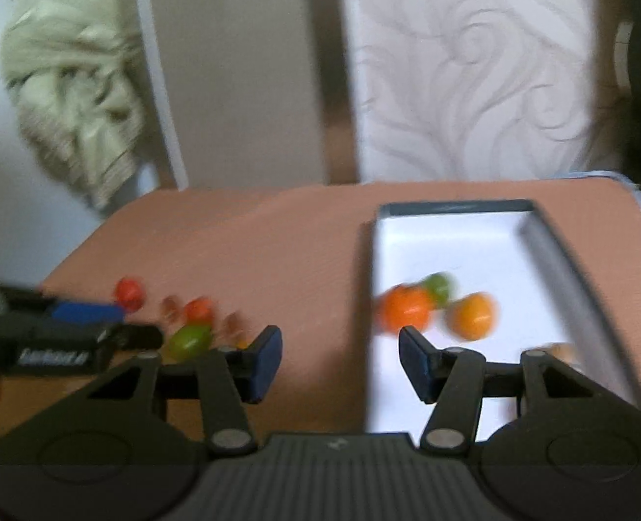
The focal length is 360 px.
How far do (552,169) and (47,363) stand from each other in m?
0.713

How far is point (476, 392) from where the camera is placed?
0.071 meters

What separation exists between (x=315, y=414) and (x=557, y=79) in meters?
0.604

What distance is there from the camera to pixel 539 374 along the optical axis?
2.89 inches

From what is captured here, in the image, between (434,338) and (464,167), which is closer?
(434,338)

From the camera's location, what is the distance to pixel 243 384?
9.4 cm

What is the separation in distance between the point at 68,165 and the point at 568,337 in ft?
2.261

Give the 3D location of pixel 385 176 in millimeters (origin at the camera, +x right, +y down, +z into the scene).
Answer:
(114, -147, 624)

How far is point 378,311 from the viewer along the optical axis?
0.265 metres

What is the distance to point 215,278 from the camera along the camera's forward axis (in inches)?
14.62

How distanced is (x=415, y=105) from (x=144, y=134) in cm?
47.9

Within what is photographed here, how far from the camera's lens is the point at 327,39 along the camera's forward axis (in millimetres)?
450

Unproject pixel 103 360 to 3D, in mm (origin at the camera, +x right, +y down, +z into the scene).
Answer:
(-112, 52, 158)

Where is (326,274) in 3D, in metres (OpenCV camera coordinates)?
(0.006, 0.014, 0.354)

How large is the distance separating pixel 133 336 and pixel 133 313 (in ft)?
0.528

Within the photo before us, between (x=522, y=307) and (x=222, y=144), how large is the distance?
1.694ft

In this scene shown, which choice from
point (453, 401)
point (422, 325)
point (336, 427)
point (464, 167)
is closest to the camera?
point (453, 401)

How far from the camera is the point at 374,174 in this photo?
62.4cm

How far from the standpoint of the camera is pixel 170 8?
1.480ft

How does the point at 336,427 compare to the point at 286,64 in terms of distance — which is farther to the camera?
the point at 286,64

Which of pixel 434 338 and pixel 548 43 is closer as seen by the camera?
pixel 434 338

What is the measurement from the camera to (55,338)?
130 mm

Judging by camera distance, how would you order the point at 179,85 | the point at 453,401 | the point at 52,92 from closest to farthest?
the point at 453,401 < the point at 52,92 < the point at 179,85
